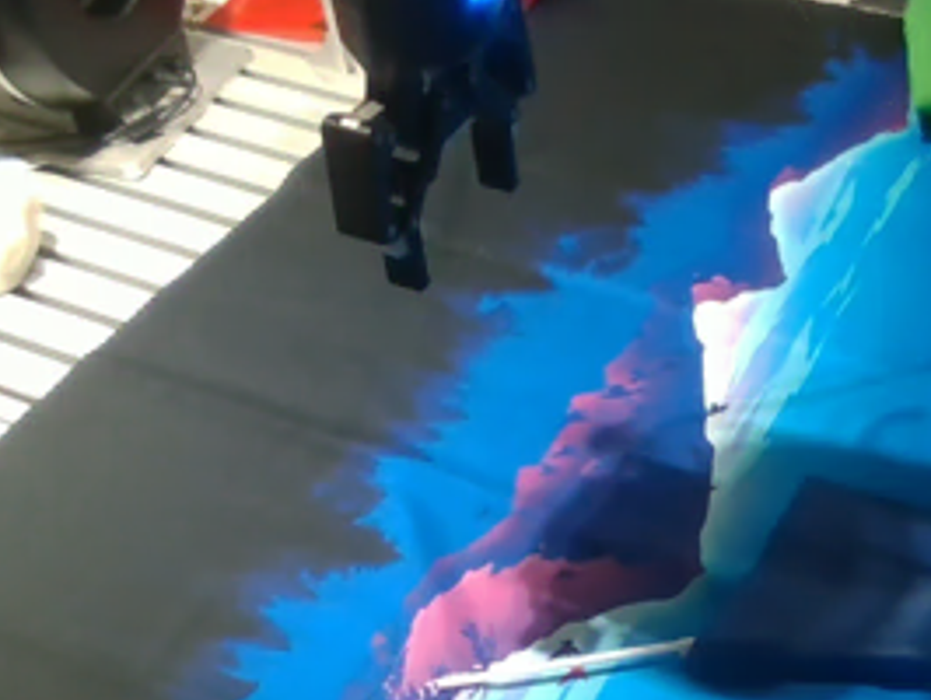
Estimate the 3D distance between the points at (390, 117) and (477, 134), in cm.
10.8
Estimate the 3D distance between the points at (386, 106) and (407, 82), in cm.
1.5
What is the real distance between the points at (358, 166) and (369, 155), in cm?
1.0
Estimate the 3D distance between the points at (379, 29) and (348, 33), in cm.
2.2
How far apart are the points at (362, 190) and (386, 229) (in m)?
0.02
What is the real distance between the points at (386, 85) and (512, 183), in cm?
13.1
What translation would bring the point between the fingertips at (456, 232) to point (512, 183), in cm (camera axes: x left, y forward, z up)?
-2.7, 1.9, 3.0
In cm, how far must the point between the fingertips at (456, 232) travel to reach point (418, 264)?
5.2
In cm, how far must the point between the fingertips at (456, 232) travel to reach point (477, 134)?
5.3
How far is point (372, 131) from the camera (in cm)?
71.2
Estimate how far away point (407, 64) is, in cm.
71.6
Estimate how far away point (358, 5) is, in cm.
70.1
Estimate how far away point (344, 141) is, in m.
0.72
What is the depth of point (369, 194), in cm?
73.1
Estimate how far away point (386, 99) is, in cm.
73.3
